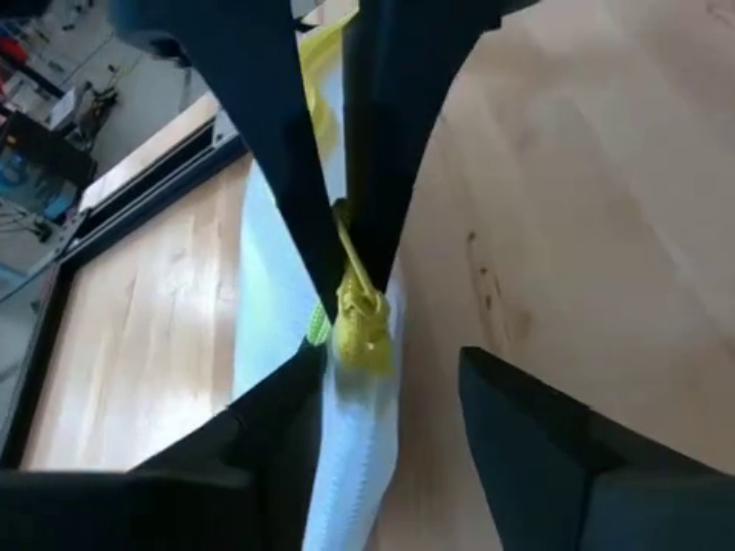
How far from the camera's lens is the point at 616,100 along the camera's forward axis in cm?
29.3

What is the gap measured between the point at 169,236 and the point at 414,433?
1.249 feet

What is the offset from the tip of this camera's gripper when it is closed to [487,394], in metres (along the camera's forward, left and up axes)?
(-0.020, -0.014, -0.001)

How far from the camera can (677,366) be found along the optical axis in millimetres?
213

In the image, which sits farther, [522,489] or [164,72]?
[164,72]

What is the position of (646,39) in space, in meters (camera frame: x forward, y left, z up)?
(0.301, -0.168, 0.142)

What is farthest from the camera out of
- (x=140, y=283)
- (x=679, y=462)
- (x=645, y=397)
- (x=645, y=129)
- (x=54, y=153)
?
(x=54, y=153)

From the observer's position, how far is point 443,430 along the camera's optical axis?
0.848 ft

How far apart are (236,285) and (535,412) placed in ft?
1.220

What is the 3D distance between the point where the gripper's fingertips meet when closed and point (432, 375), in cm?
17.4

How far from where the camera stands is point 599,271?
25.2cm

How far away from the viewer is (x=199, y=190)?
540 millimetres

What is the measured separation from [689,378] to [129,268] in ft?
1.741

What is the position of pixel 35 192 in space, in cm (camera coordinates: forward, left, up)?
(307.1, 210.3, 52.9)

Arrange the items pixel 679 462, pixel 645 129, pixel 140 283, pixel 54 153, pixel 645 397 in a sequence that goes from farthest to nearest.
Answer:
pixel 54 153 → pixel 140 283 → pixel 645 129 → pixel 645 397 → pixel 679 462

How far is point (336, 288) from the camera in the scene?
4.58 inches

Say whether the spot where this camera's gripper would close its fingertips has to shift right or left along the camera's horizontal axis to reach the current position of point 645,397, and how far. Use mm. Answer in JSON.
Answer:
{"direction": "right", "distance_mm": 113}

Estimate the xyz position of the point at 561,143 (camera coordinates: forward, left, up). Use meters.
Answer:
(0.302, -0.117, 0.080)

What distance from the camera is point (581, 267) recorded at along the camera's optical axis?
0.258 metres

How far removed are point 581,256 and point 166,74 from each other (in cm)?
373.7

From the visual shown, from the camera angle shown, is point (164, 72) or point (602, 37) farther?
point (164, 72)

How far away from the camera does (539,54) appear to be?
0.346 m

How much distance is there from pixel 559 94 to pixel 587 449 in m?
0.307

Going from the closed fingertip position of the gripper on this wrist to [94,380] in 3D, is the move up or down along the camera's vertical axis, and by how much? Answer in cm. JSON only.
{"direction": "down", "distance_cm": 8.5}

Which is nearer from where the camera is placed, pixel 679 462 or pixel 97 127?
pixel 679 462

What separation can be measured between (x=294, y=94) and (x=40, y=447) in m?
0.540

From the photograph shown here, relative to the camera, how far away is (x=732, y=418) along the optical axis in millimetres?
195
